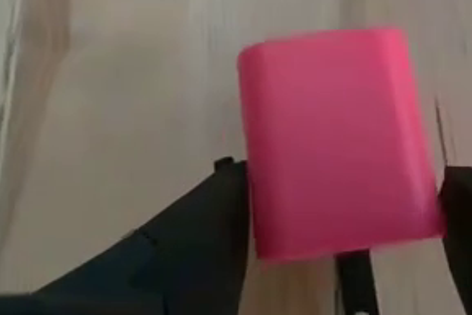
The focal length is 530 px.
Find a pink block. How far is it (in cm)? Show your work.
Pixel: (338, 142)
Edges: (314, 32), (352, 249)
Span in pixels = sqrt((352 - 314)**2 + (249 - 32)**2) = 220 px
Real span ~ 4.0 cm
Distance from the camera = focal length * real span / span in pixels = 530 * 4.0 / 220 = 9.6 cm
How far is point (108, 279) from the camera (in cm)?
6.1
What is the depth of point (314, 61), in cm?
9.8
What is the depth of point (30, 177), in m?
0.122
